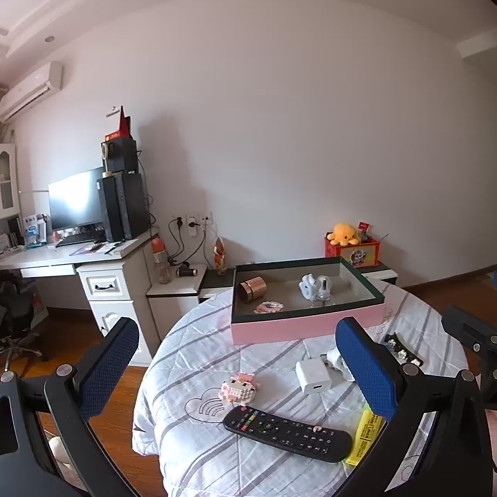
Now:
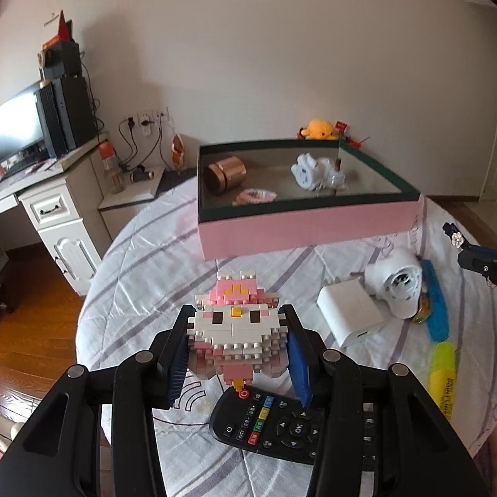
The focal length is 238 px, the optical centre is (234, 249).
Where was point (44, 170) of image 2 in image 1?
[104, 253]
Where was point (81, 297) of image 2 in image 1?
hidden
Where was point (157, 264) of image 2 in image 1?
[204, 344]
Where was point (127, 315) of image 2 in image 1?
[183, 369]
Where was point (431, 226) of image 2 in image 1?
[401, 318]
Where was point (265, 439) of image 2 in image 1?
[250, 428]
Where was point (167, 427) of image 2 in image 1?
[200, 423]
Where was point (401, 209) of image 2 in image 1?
[372, 310]
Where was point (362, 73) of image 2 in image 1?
[379, 171]
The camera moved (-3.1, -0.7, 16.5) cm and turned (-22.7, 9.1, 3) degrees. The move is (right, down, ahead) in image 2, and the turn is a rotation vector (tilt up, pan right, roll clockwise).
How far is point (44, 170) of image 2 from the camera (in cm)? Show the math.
Same point in image 1: (104, 253)
Lens distortion: too large to triangulate
Depth by eye ≈ 67.0 cm
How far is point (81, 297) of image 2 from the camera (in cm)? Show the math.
Same point in image 1: hidden, so can't triangulate
Depth by eye ≈ 110.6 cm
